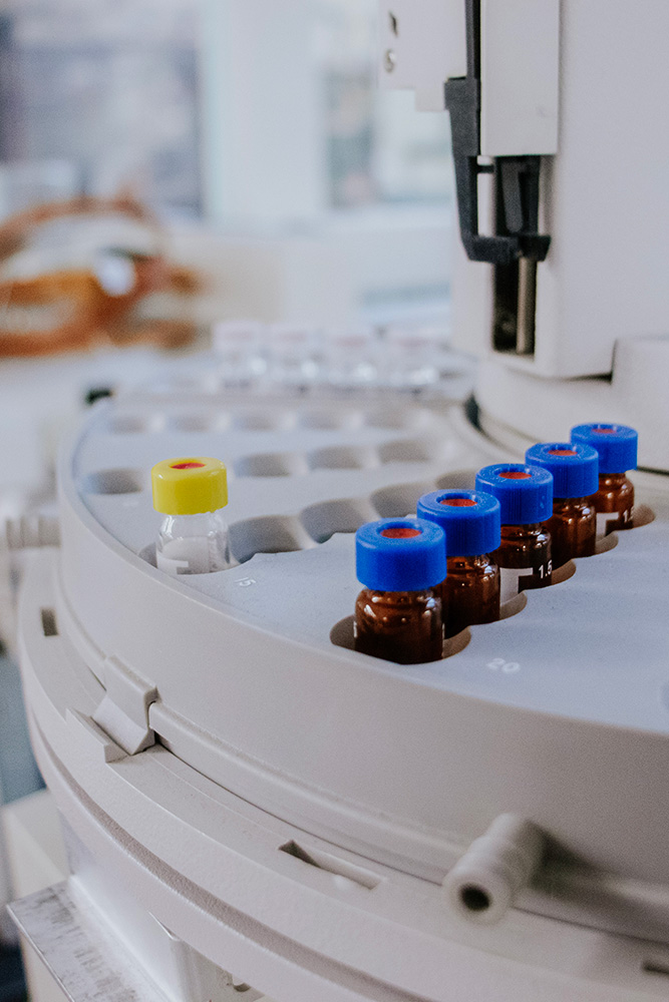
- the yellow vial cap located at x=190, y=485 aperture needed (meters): 0.011
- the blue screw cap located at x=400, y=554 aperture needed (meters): 0.012
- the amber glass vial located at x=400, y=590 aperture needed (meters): 0.010
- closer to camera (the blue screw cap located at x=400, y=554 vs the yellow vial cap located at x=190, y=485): blue screw cap
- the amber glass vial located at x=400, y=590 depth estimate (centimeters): 18.5
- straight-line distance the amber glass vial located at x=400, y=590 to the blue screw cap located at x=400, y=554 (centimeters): 0.5
